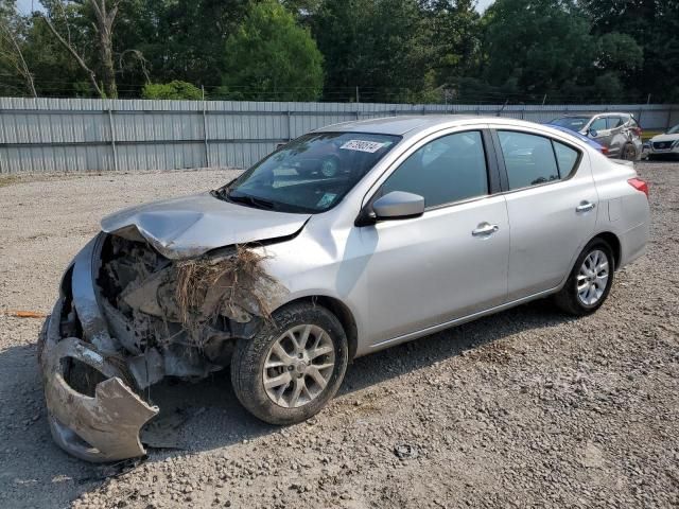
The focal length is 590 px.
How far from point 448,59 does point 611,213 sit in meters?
39.7

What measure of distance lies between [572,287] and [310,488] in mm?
3022

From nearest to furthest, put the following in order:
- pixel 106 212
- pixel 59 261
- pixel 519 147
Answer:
pixel 519 147
pixel 59 261
pixel 106 212

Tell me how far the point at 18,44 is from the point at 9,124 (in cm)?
2142

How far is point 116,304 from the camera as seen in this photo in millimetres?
3535

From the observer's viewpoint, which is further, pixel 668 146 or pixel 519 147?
pixel 668 146

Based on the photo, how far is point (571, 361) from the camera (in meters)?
4.31

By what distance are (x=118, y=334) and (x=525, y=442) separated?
238cm

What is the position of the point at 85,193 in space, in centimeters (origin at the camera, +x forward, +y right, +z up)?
(1289, -558, 134)

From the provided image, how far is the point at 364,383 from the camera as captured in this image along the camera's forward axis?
13.1 feet

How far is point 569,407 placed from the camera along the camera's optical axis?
12.0 feet

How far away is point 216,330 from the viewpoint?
123 inches

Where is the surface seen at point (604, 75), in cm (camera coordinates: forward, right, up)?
(3775, 1702, 1149)

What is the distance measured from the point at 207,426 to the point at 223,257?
1.07 m

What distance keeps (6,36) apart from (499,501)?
36.6 m

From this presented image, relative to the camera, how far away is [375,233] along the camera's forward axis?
3580 mm

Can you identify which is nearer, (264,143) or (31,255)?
(31,255)

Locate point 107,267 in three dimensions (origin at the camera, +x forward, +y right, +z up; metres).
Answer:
(3.67, -1.45, -0.08)

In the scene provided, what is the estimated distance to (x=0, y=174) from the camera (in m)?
17.1

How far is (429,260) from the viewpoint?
377 cm

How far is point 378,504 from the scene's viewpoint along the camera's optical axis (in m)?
2.79

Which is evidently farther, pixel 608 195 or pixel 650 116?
pixel 650 116

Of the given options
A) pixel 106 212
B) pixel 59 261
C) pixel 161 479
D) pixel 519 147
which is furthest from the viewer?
pixel 106 212
